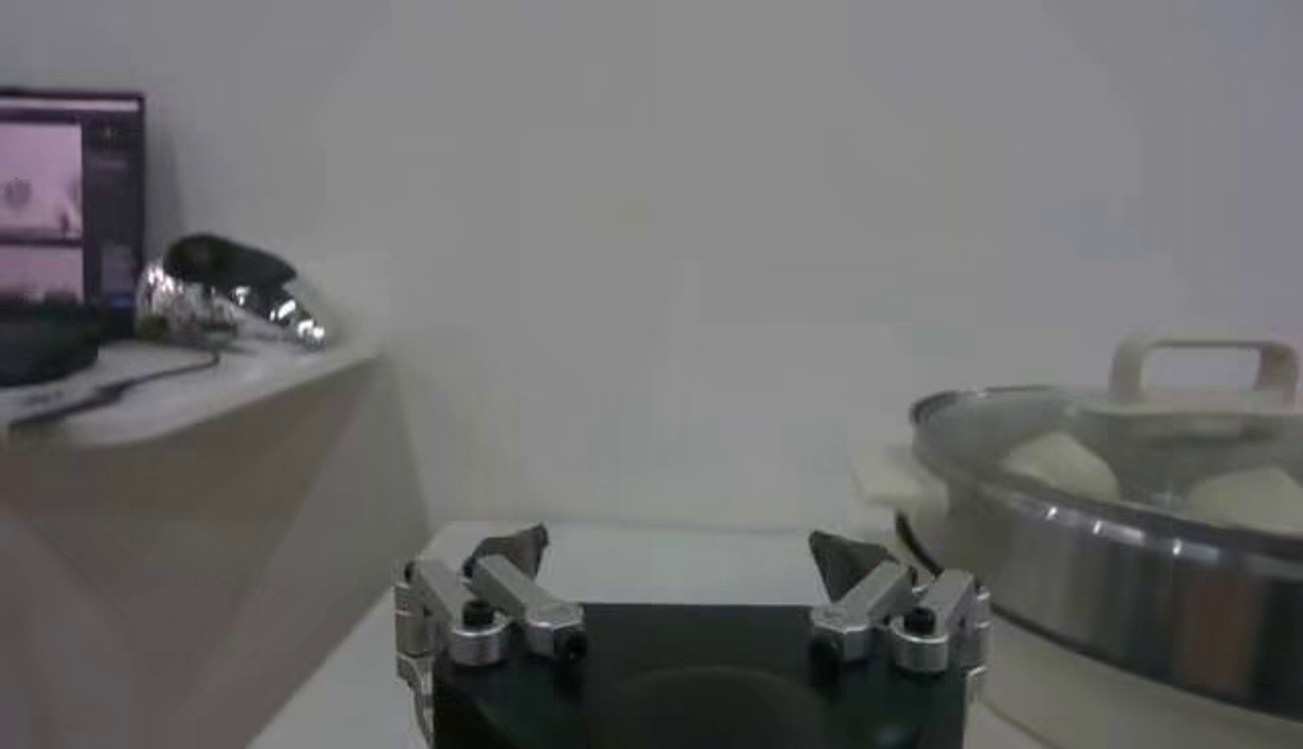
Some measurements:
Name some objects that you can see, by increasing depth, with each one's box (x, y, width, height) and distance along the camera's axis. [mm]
- shiny silver object: [902, 387, 401, 334]; 268 mm
- black plastic object: [0, 320, 100, 67]; 491 mm
- black plastic object: [163, 234, 132, 57]; 661 mm
- shiny silver object: [136, 261, 202, 89]; 669 mm
- computer monitor: [0, 88, 145, 225]; 694 mm

